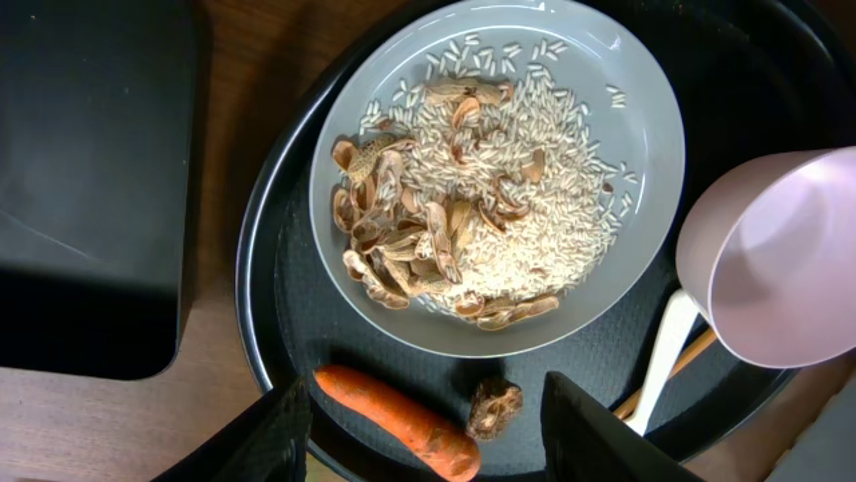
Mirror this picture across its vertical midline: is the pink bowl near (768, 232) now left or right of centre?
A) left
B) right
A
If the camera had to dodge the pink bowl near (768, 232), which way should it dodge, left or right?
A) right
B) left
B
